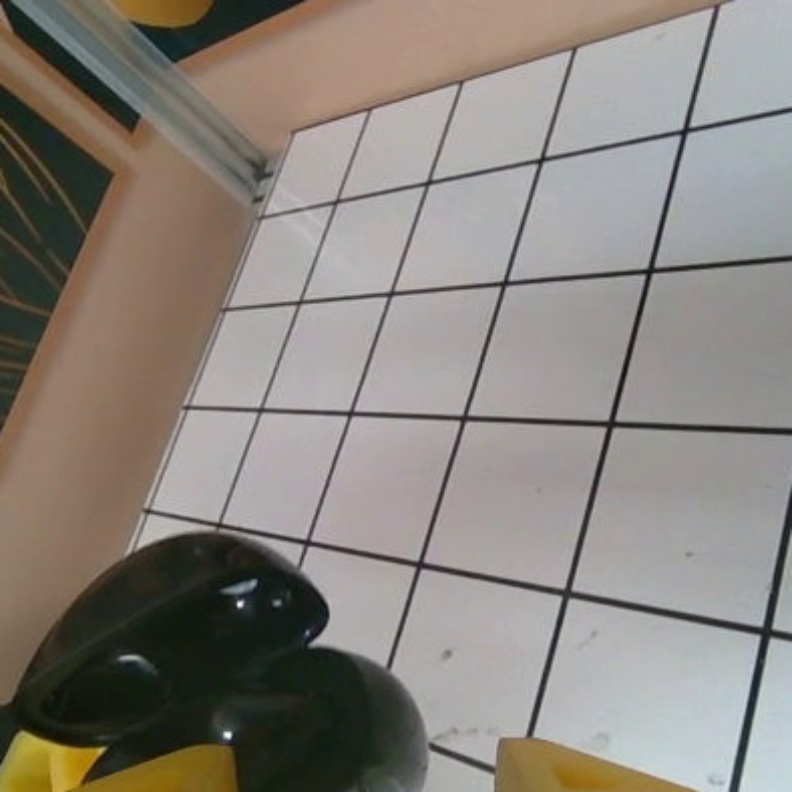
Q: teleop here, will the tile at pixel (690, 513) fit between the pads at 5 cm open?
A: No
Q: What's the depth of the tile at pixel (690, 513) in this frame? I need it in centimeters. No need to be exact.
A: 40 cm
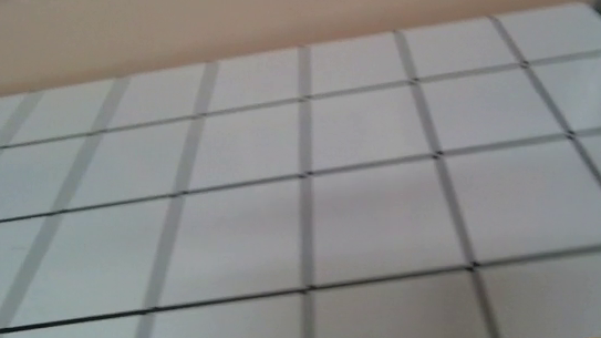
Q: What's the depth of the tile at pixel (370, 233) in this frame? I need it in centimeters. No need to be exact.
A: 29 cm
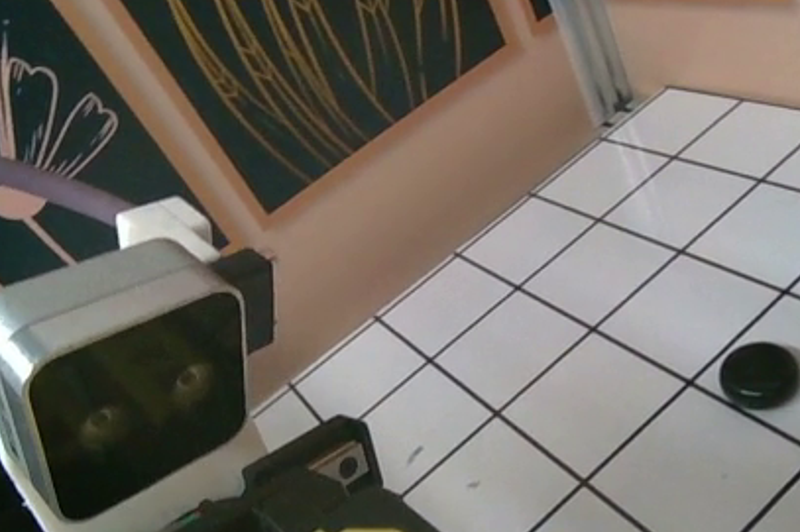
Q: What's the depth of the round black puck in this frame? I need it in centimeters. No need to be exact.
A: 49 cm
